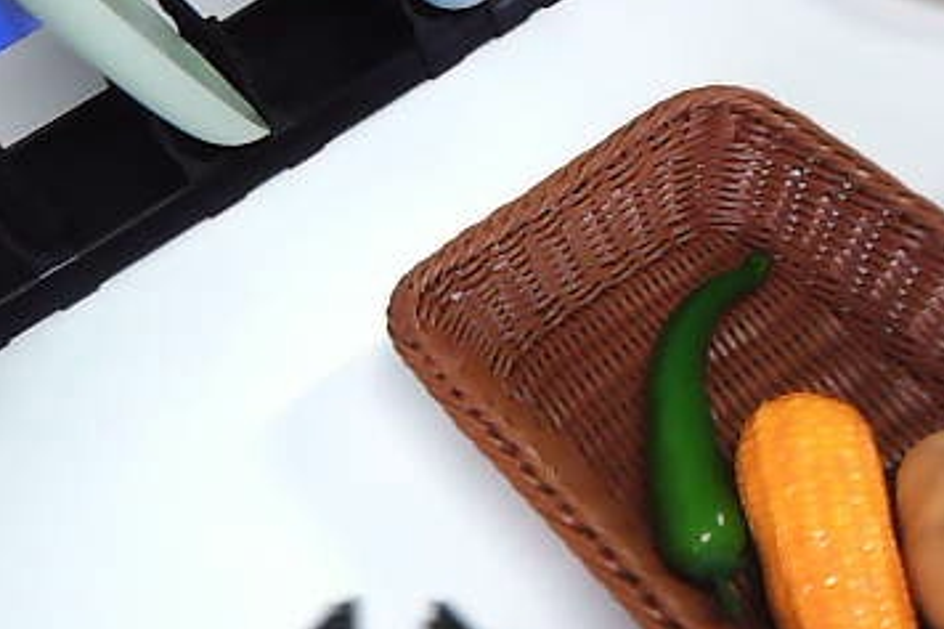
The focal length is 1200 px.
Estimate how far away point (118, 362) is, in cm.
60.3
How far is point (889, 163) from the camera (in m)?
0.563
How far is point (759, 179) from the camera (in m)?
0.517
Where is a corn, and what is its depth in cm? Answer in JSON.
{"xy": [810, 471], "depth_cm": 41.3}
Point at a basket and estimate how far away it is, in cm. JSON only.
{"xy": [892, 311], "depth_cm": 48.7}
